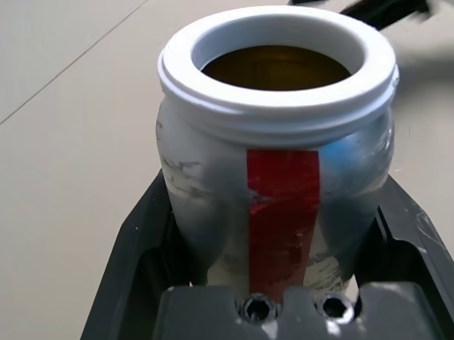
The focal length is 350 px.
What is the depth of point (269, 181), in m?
0.064
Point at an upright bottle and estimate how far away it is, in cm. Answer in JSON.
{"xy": [274, 191], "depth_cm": 6.5}
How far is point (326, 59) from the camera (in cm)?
8.5
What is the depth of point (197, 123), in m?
0.065
